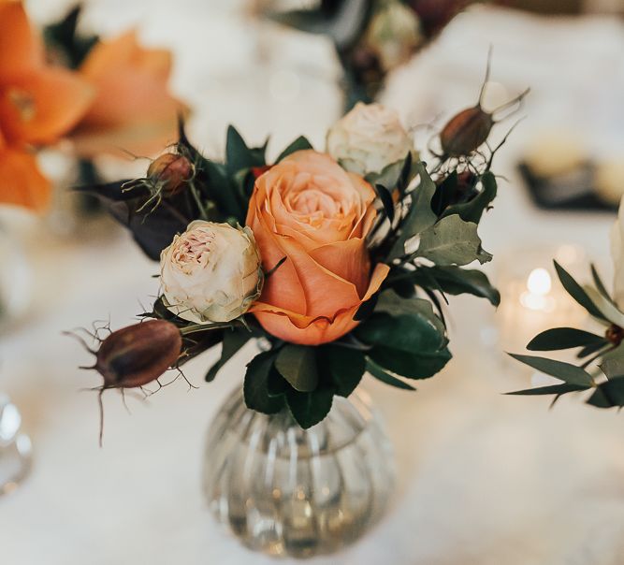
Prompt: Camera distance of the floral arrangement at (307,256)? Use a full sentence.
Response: From where the picture was taken, the floral arrangement at (307,256) is about 359mm away.

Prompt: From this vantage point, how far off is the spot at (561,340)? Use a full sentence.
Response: In camera coordinates, the spot at (561,340) has a depth of 392mm.

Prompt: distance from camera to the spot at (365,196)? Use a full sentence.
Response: As far as I can tell, the spot at (365,196) is 376mm from the camera.

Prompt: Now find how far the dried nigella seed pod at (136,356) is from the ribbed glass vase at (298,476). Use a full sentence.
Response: Between the ribbed glass vase at (298,476) and the dried nigella seed pod at (136,356), the distance is 123mm.

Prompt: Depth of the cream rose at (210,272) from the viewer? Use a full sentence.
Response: From where the picture was taken, the cream rose at (210,272) is about 343mm away.

